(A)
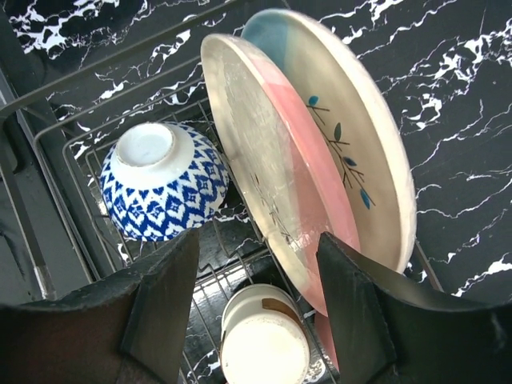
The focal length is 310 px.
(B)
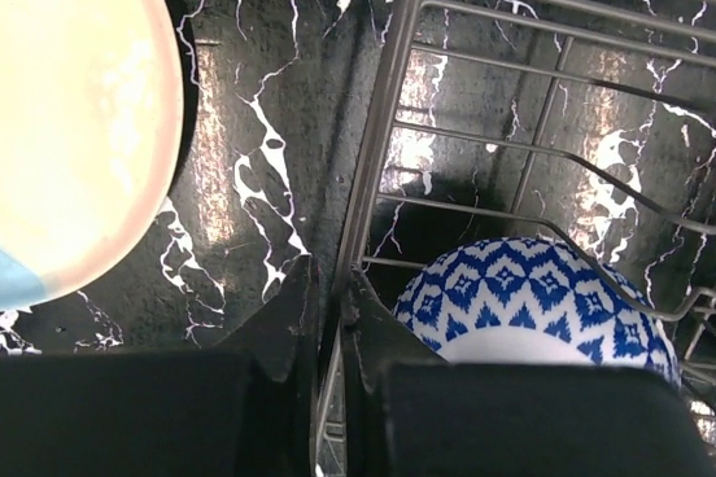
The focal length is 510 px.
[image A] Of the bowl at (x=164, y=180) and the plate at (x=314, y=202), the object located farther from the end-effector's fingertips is the bowl.
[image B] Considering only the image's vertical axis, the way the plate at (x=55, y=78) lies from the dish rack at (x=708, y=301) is up.
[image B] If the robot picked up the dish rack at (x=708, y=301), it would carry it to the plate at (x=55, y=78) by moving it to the left in the frame.
